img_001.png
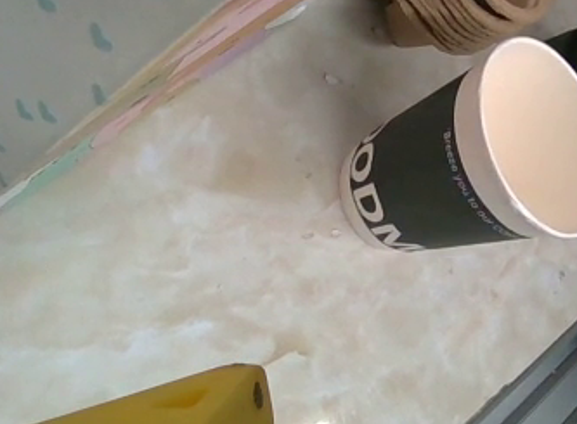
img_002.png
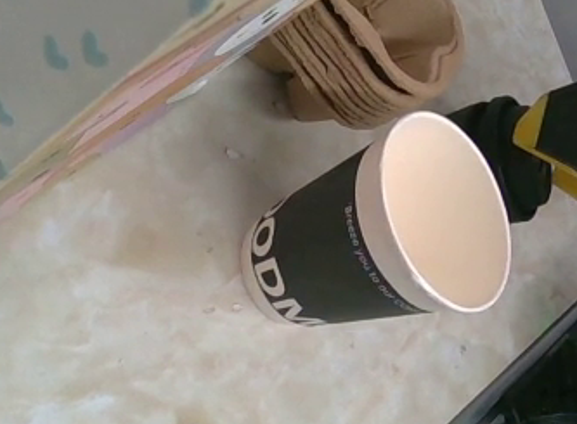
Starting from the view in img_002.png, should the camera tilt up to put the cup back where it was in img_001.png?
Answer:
No.
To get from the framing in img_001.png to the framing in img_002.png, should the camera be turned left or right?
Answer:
Right.
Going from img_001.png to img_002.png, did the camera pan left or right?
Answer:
Right.
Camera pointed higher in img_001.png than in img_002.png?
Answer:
No.
